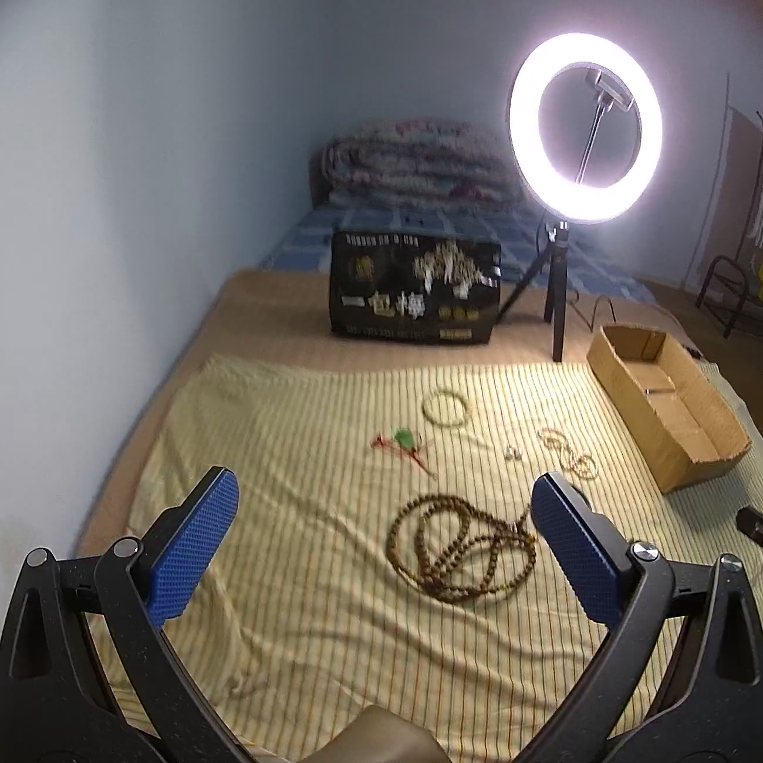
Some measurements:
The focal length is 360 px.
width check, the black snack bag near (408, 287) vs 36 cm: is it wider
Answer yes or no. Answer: no
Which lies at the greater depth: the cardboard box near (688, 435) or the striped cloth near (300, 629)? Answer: the cardboard box
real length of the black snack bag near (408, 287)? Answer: 23.4 cm
